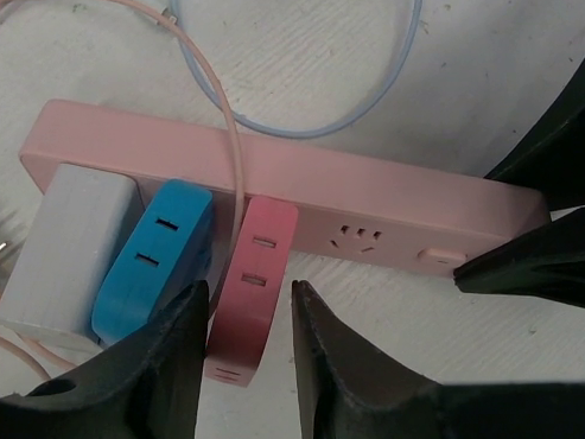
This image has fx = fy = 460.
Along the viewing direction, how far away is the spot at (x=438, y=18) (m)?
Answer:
0.219 m
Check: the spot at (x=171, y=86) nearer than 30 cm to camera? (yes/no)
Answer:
Yes
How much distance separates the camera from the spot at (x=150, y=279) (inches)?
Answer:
5.1 in
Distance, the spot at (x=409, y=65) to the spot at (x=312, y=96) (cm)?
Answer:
4.9 cm
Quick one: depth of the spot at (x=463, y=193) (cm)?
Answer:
17.5 cm
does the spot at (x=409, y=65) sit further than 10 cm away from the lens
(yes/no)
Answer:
Yes
